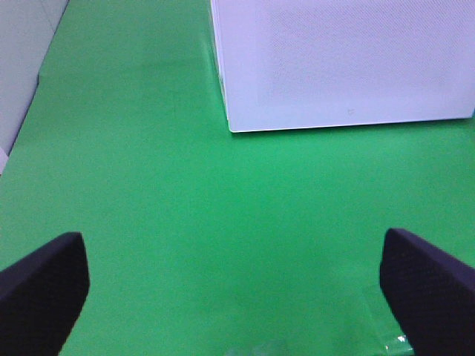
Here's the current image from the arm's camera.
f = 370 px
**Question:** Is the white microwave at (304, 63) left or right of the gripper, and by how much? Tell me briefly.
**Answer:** About 9.4cm right.

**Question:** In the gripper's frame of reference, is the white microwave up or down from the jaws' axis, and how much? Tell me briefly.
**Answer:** Around 2.3cm up, I think.

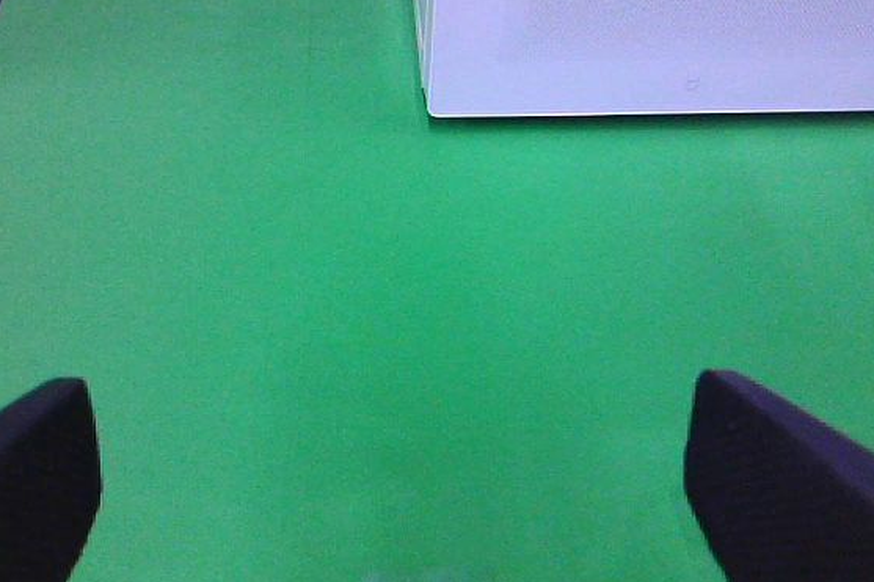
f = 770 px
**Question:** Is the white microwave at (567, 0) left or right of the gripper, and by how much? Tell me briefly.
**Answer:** About 11.3cm right.

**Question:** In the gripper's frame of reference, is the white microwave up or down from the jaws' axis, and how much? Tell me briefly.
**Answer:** Around 3.4cm up, I think.

